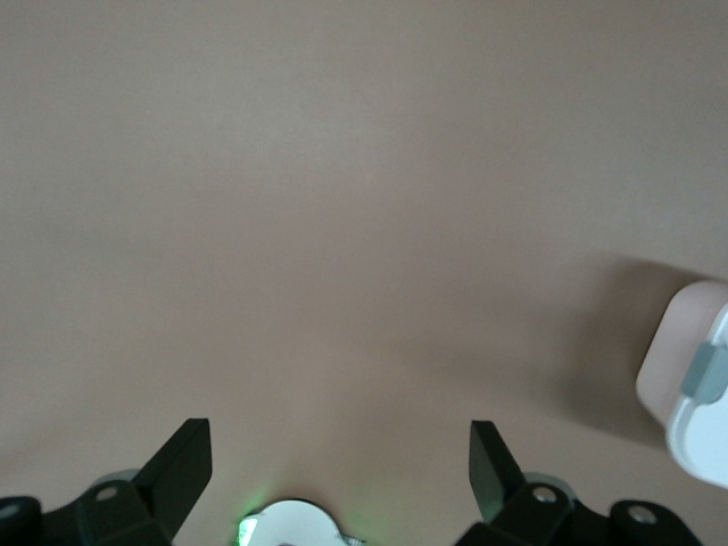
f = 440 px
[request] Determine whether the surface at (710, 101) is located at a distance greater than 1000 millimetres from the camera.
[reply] No
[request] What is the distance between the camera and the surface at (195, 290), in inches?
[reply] 26.0 inches
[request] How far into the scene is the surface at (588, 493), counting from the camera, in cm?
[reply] 66.2 centimetres
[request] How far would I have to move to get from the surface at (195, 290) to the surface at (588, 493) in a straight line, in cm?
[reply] 66.9 centimetres
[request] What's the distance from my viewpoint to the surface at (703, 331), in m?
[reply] 0.488 metres
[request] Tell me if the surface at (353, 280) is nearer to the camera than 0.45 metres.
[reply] No
